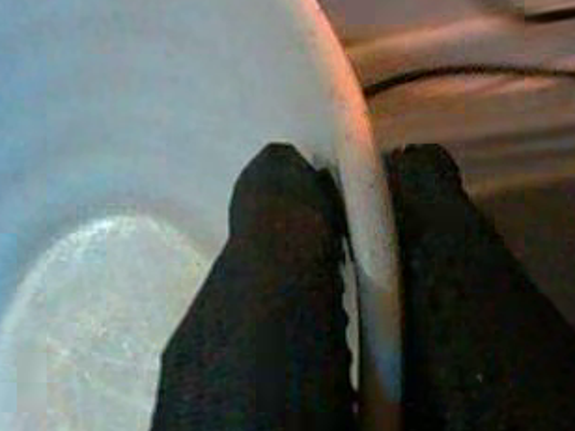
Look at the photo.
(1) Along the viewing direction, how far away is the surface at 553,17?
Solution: From the viewpoint of this photo, the surface at 553,17 is 369 mm away.
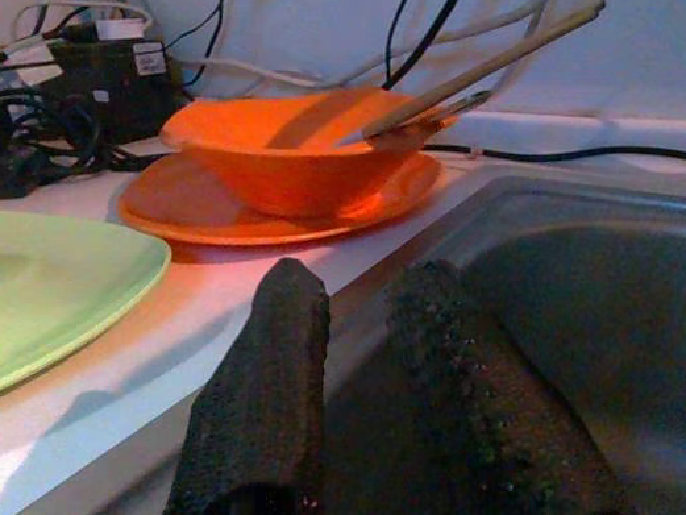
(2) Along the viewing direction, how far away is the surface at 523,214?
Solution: From the viewpoint of this photo, the surface at 523,214 is 342 mm away.
